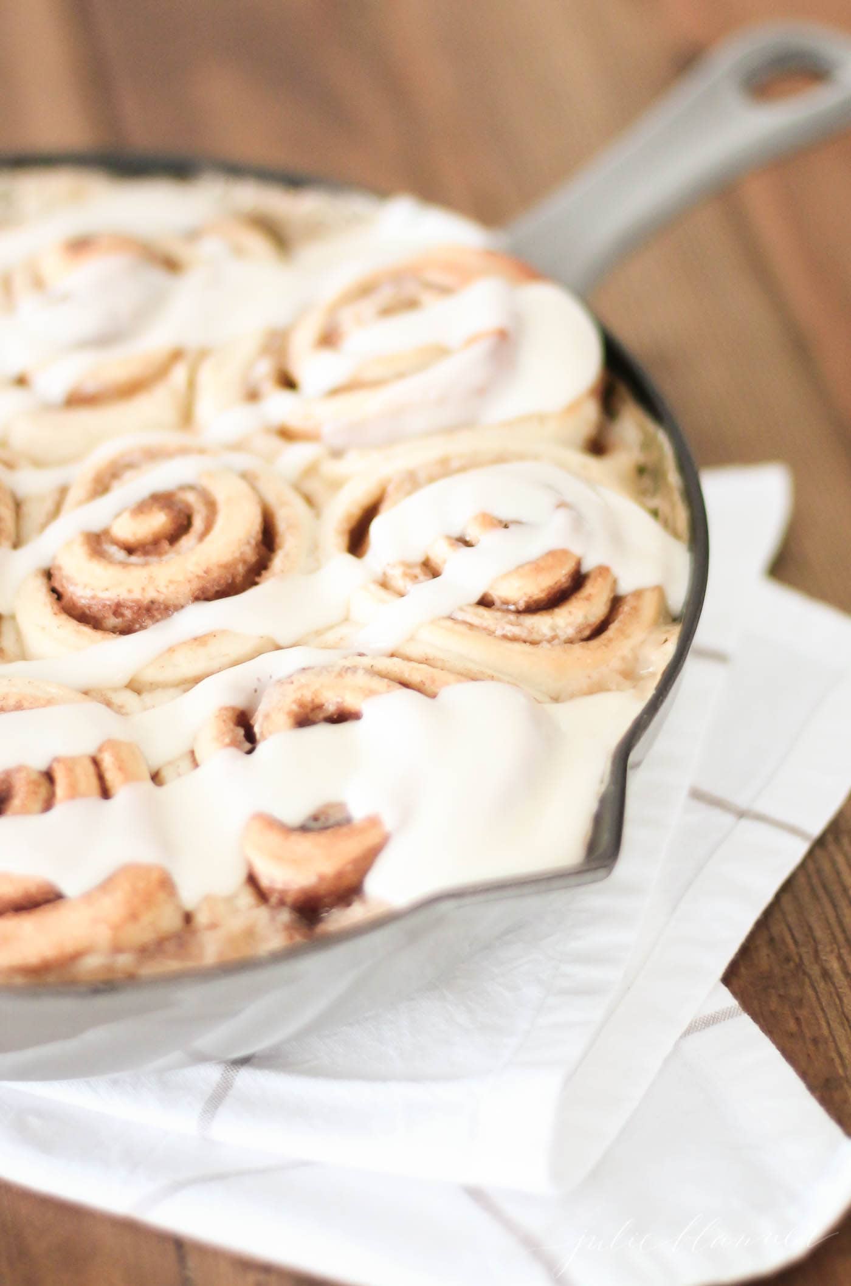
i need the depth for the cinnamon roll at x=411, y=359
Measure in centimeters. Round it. It's 42 cm away.
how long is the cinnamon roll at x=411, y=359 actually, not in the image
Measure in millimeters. Around 90 mm, longest side.
